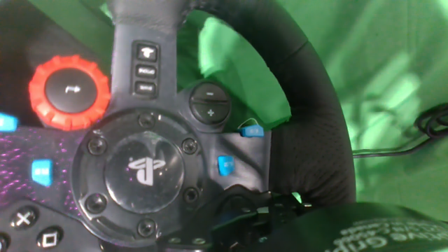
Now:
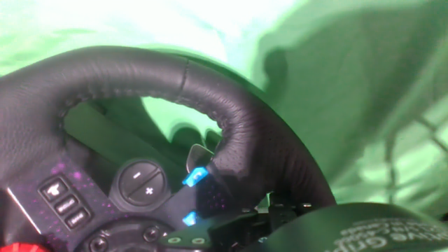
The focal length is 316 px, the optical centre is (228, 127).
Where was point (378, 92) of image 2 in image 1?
out of view
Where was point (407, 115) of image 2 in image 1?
[382, 9]
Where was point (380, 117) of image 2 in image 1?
[356, 13]
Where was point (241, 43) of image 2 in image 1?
out of view
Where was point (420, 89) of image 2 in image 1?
out of view
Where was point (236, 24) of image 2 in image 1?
out of view
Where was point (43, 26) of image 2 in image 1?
out of view
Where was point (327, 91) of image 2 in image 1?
out of view
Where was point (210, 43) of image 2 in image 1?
out of view
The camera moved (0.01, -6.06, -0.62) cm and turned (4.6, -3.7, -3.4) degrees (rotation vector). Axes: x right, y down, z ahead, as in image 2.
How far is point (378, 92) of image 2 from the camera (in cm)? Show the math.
Match in image 1: out of view, so can't triangulate
Depth by eye ≈ 27.7 cm
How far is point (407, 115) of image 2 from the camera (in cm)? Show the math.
Match in image 1: (382, 9)
Lens distortion: small
Corrected for the turn = (382, 9) rotated by (-4.6, 3.7, 3.4) degrees = (410, 43)
Disparity in y = 43 - 115 = -72 px
Pixels from centre = 43 - 127 = -84 px
Depth = (focal length * move down - pixels from centre * move ahead) / disparity = (316 * (-6.06) - (-84) * (-0.62)) / (-72) = (-1914.96 - 52.08) / (-72) = -1967.04 / (-72) = 27.3 cm
